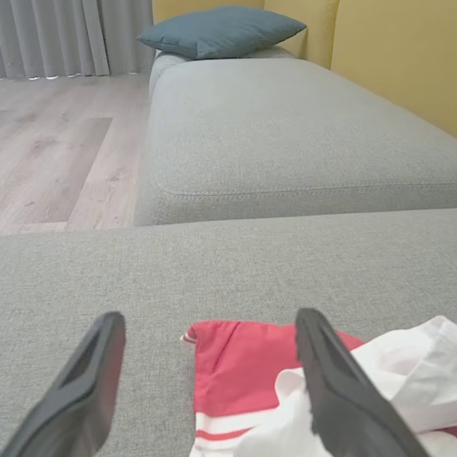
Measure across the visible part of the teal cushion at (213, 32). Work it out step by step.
Physical size ≈ 62.7 cm
Edge pixels: (141, 35), (301, 29)
Apparent size = sqrt((301 - 141)^2 + (35 - 29)^2) = 160 px
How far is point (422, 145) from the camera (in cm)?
68.5
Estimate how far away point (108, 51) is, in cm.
339.7
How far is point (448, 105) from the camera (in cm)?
83.2
